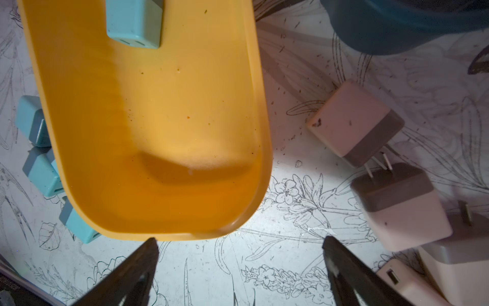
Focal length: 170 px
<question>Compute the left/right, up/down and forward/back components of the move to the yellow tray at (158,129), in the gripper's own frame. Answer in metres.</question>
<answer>left by 0.088, up by 0.026, forward by 0.109</answer>
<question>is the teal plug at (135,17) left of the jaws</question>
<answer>Yes</answer>
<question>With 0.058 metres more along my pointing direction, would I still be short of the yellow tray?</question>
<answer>Yes</answer>
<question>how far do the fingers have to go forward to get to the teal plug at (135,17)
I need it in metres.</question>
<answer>0.113</answer>
